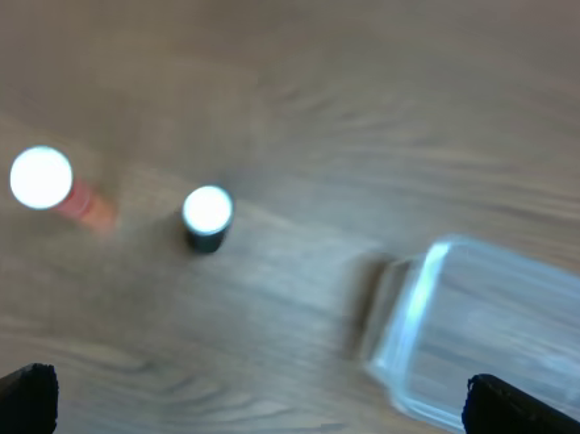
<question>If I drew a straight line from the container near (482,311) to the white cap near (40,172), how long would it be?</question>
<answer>0.388 metres</answer>
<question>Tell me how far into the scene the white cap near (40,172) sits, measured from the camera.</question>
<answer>0.245 metres</answer>
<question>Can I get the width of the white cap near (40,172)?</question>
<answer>0.033 metres</answer>
